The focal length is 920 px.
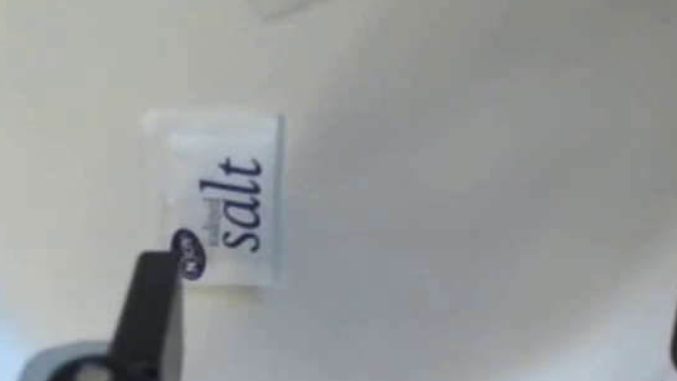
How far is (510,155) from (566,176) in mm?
13

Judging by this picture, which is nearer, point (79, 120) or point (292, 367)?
point (79, 120)

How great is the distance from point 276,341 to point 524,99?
0.07 m

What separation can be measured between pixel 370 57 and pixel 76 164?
62 millimetres

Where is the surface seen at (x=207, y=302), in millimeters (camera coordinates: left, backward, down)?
(28, -196, 24)

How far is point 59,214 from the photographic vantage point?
184 millimetres

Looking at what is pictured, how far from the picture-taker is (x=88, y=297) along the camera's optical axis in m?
0.19

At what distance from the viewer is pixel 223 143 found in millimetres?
183

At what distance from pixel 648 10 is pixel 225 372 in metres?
0.11

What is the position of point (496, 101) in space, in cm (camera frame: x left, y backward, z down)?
(-3.1, -18.6, -1.8)

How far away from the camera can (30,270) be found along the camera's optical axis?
187 mm

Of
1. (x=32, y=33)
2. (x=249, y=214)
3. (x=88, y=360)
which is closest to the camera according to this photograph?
(x=88, y=360)

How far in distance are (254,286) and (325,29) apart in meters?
0.06

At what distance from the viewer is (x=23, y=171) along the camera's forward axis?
179 millimetres

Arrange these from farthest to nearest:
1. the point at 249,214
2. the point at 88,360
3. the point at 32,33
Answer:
the point at 249,214 > the point at 32,33 > the point at 88,360

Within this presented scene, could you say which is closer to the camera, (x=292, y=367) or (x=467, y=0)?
(x=467, y=0)

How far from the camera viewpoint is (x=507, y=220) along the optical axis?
197 millimetres

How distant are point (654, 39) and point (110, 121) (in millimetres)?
107

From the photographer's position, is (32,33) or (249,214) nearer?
(32,33)

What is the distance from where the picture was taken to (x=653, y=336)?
8.11 inches

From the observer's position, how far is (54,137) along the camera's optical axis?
0.18m

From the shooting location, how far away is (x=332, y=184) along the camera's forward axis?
189 millimetres

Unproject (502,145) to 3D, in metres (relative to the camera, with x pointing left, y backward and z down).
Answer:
(-0.033, -0.190, -0.009)
